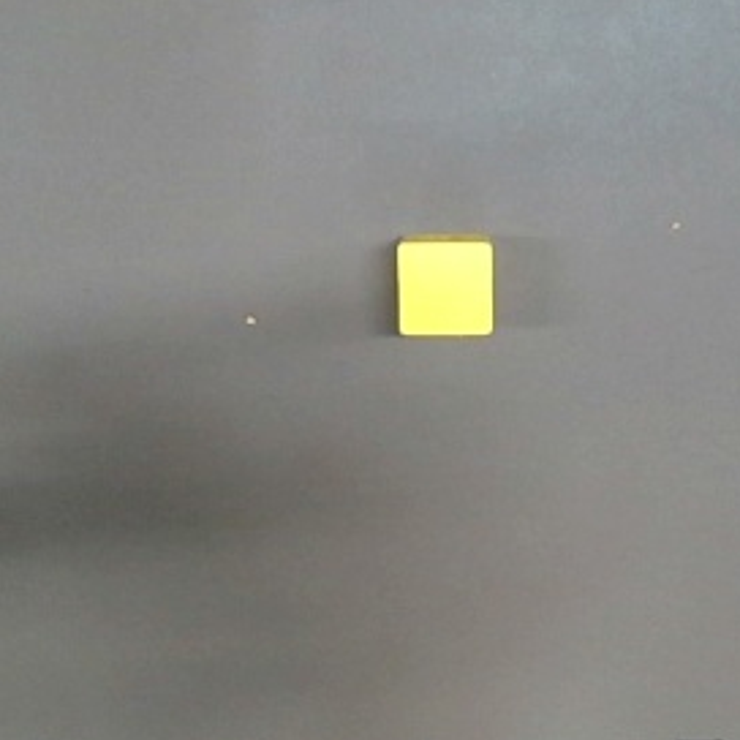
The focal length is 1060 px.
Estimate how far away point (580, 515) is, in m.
0.635
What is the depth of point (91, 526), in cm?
64.4
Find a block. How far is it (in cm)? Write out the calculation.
Position in the image: (444, 287)
Edge pixels: (393, 287), (496, 287)
Size in the image = 496 − 393 = 103 px
Real size ≈ 5.5 cm
Depth = focal length × real size / size in the image = 1060 × 5.5 / 103 = 56.6 cm
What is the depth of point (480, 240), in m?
0.593
